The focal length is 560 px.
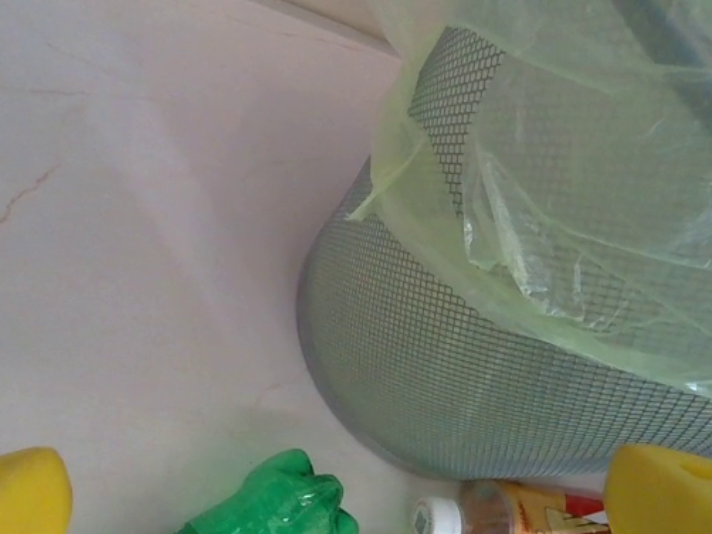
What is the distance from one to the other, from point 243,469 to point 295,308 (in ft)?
0.350

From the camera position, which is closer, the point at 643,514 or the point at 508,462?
the point at 643,514

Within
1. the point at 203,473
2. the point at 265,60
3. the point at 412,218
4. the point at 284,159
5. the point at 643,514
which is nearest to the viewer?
the point at 643,514

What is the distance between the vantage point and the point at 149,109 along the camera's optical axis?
1.270 ft

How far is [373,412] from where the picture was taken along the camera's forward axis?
1.012ft

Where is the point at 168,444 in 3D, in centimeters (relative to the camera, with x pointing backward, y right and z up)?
(-29.9, -10.3, -9.7)

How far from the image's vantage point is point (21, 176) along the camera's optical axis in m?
0.329

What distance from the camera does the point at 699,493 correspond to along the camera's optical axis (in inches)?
2.93

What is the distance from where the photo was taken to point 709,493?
74 mm

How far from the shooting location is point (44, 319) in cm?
30.0

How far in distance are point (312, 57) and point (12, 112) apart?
24.0 centimetres

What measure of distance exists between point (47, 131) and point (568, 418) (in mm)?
343

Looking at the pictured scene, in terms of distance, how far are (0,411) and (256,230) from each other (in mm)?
184

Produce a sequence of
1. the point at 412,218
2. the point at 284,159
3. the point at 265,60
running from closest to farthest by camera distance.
1. the point at 412,218
2. the point at 284,159
3. the point at 265,60

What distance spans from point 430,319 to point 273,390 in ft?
0.476

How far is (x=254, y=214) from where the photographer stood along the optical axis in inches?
15.11

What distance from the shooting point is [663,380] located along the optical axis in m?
0.145

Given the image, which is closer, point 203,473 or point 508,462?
point 508,462

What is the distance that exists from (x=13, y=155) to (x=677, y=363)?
36.1 centimetres

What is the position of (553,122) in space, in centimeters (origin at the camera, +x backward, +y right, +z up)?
(-13.2, 4.6, 3.4)

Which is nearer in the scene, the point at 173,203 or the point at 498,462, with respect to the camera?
the point at 498,462

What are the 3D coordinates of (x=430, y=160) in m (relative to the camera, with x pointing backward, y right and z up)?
(-0.186, 0.024, 0.035)

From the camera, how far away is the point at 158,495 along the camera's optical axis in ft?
0.939
